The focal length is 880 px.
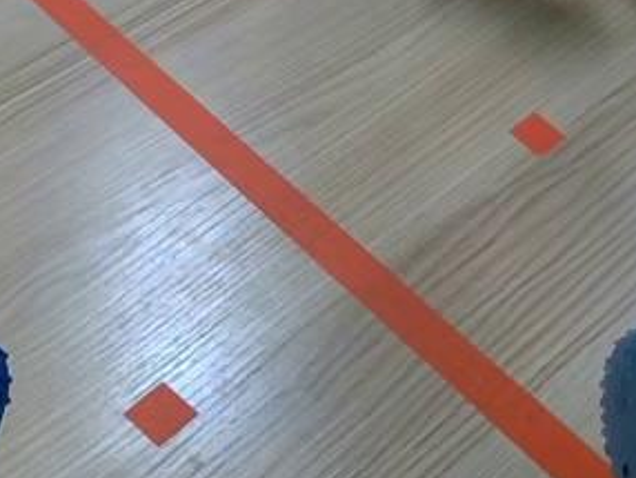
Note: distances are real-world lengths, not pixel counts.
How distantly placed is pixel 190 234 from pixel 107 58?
11.2cm

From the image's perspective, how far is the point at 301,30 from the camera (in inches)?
17.43

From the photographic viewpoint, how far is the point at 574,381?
34.3cm

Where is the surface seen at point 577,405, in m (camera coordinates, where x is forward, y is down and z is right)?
(0.337, 0.064, 0.098)

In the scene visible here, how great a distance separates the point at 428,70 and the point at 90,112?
6.34 inches

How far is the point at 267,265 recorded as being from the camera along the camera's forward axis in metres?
0.363

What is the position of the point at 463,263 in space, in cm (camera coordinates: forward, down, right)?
(37.1, 1.1, 6.0)

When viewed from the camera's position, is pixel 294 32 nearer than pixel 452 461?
No

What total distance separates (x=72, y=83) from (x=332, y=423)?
208 mm

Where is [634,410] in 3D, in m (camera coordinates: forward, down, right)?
(0.111, 0.021, 0.039)

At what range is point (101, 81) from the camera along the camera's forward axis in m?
0.416

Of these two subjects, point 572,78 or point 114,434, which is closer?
point 114,434

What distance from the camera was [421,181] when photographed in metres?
0.394

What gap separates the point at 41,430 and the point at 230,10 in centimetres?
23.6

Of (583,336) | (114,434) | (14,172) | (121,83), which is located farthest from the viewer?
(121,83)

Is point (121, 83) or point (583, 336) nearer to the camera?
point (583, 336)

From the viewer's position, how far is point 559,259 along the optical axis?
37.6cm

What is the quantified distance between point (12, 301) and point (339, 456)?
0.477 ft

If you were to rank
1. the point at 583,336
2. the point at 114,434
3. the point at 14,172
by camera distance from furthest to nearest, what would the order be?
the point at 14,172
the point at 583,336
the point at 114,434

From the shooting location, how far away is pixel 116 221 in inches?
14.59

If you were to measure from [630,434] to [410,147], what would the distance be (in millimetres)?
301

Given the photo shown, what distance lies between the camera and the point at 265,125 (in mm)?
406

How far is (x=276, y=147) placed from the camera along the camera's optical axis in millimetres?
400
